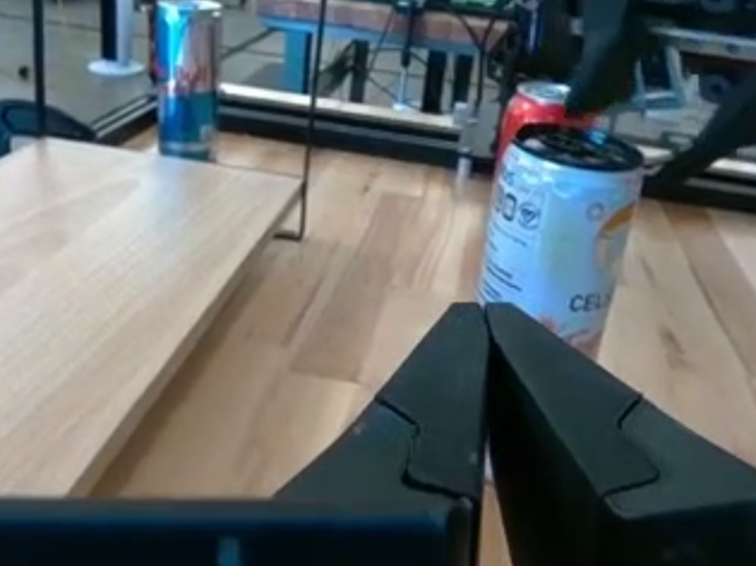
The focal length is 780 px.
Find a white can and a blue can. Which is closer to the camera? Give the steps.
White can: at (572, 171), depth ≈ 31.2 cm
Blue can: at (188, 17), depth ≈ 64.5 cm
Depths: 31.2 < 64.5
Answer: white can
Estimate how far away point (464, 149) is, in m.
0.759
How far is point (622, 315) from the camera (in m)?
0.526
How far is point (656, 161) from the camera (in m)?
0.786
